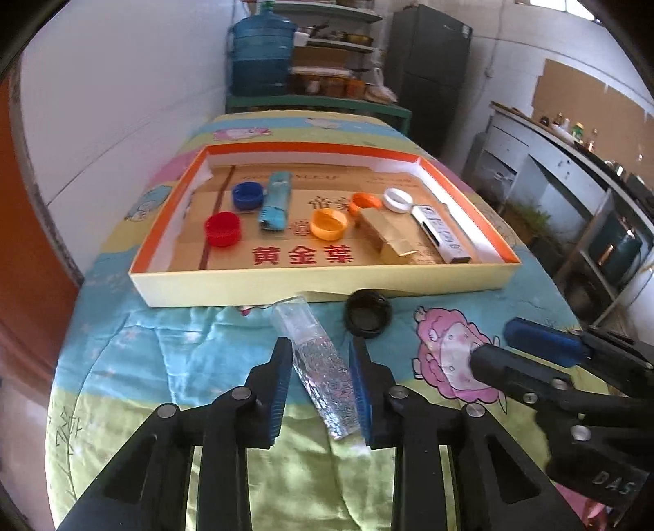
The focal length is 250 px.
When you look at this photo, can you tell me which of the two, the spot at (117, 284) or the spot at (298, 208), is positioned farther away from the camera that took it? Reply in plain English. Answer: The spot at (298, 208) is more distant.
Could you work out the distance between the spot at (220, 302) and the spot at (309, 416)? (Unit: meters) Reply in plain English. Answer: Close to 0.087 m.
which of the spot at (309, 416) and the spot at (486, 281) does the camera see from farther away
Reply in plain English. Answer: The spot at (486, 281), I'd say.
I'd like the distance from the camera to the spot at (220, 302). (Unit: meters) Reply in plain English. Answer: The camera is 0.150 m from the spot at (220, 302).
Depth of the spot at (270, 300) from the viewer? (Unit: meters) Reply in plain English. Answer: Approximately 0.156 m.
Find the distance between the spot at (228, 459) and the spot at (117, 284). (Unit: meters) Reply in plain English. Answer: Close to 0.175 m.
Camera distance of the spot at (228, 459)? (Unit: meters) Reply in plain English. Answer: It's about 0.049 m away.
The spot at (298, 208) to the spot at (486, 281), how far? (Unit: meters) Reply in plain English. Answer: Estimated: 0.181 m.
